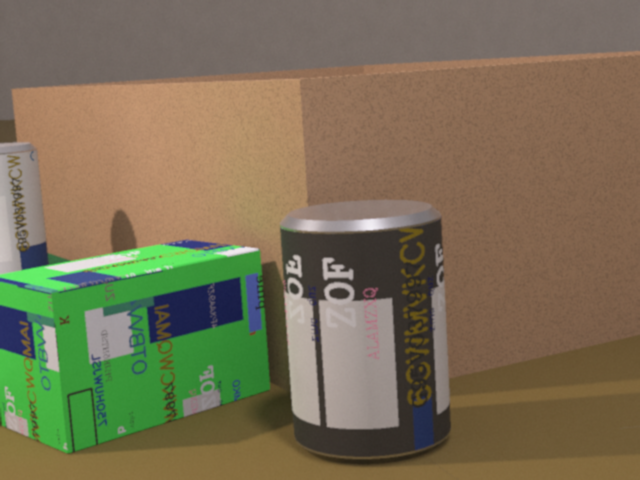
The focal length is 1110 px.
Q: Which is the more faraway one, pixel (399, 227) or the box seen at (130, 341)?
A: The box seen at (130, 341).
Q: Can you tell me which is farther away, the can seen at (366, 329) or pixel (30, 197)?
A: Pixel (30, 197).
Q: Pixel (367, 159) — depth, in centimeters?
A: 57.8cm.
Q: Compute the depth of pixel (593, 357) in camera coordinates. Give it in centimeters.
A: 64.2cm.
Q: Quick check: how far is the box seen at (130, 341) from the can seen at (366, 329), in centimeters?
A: 13.5cm.
